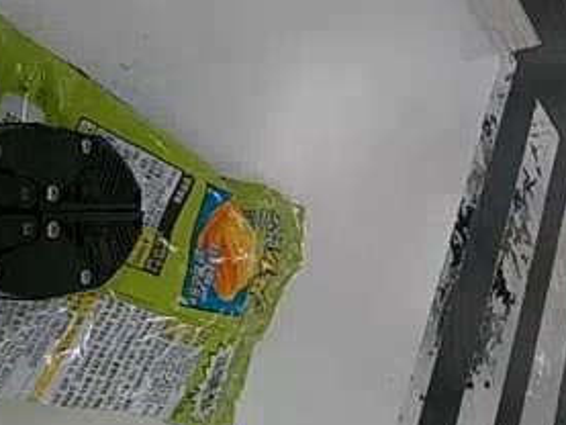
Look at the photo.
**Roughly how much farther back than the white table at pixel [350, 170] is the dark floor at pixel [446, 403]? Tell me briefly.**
Around 1.59 m deeper.

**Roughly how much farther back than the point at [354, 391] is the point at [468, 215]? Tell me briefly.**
Around 1.65 m deeper.

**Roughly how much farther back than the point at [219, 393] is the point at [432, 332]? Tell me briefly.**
Around 1.61 m deeper.

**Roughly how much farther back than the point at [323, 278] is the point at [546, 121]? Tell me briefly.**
Around 2.23 m deeper.

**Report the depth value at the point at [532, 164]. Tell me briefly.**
Around 2.50 m.

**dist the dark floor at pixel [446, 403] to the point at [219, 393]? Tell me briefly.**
Just about 2.01 m.

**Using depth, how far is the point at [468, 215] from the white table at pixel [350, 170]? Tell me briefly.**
Close to 1.85 m.

